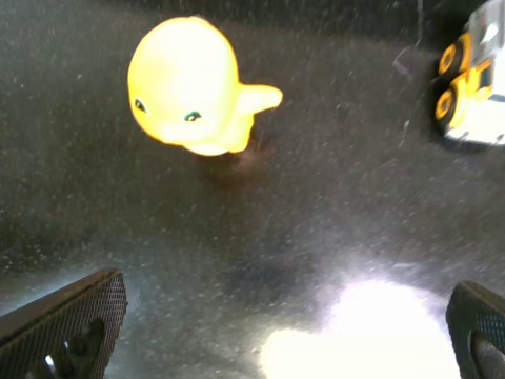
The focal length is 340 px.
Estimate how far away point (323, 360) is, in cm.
27.2
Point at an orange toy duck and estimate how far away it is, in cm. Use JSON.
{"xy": [195, 100], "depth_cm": 17.5}
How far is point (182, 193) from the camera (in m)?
0.295
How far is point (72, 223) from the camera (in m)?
0.291
